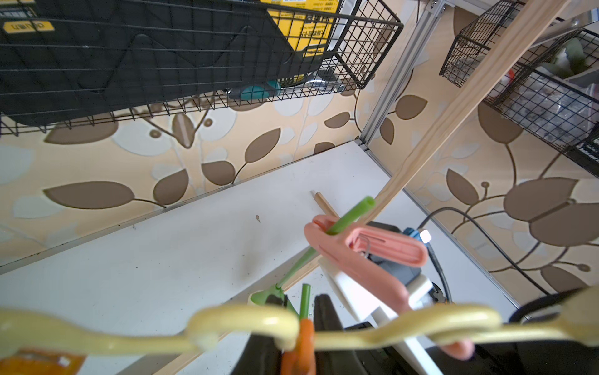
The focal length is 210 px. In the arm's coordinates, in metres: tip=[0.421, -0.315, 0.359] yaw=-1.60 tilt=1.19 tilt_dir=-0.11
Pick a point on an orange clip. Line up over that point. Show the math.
Orange clip: pixel (300, 344)
Spot straight below the gripper: (256, 359)
Error right in the image: about -0.005 m (measured in the arm's xy plane; from this camera angle, the point appears right of the landing spot)
Error up in the image: about -0.016 m (measured in the arm's xy plane; from this camera angle, the point appears above the landing spot)
Image right, in the arm's axes = (cos(yaw), sin(yaw)) = (cos(-1.60), sin(-1.60)) = (-0.029, -1.000)
Image up, in the arm's axes = (-sin(yaw), cos(yaw)) = (1.000, -0.029)
Move = error right * image right + error up * image up = -0.005 * (-0.029, -1.000) + (-0.016) * (1.000, -0.029) = (-0.016, 0.005) m
Goal = tip + move = (0.421, -0.315) + (-0.016, 0.005) = (0.405, -0.310) m
Length of the move = sqrt((-0.016)^2 + 0.005^2) = 0.017 m
Already lined up (within 0.02 m)? 0.017 < 0.02, so yes
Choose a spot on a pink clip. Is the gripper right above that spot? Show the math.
Pink clip: pixel (365, 250)
Spot straight below the gripper: (256, 359)
Error right in the image: about 0.041 m
Error up in the image: about 0.030 m
Image right, in the arm's axes = (cos(yaw), sin(yaw)) = (cos(-1.60), sin(-1.60)) = (-0.029, -1.000)
Image up, in the arm's axes = (-sin(yaw), cos(yaw)) = (1.000, -0.029)
Move = error right * image right + error up * image up = 0.041 * (-0.029, -1.000) + 0.030 * (1.000, -0.029) = (0.029, -0.042) m
Goal = tip + move = (0.421, -0.315) + (0.029, -0.042) = (0.450, -0.357) m
Length of the move = sqrt(0.029^2 + (-0.042)^2) = 0.051 m
Lined up (within 0.02 m)? 0.051 >= 0.02, so no
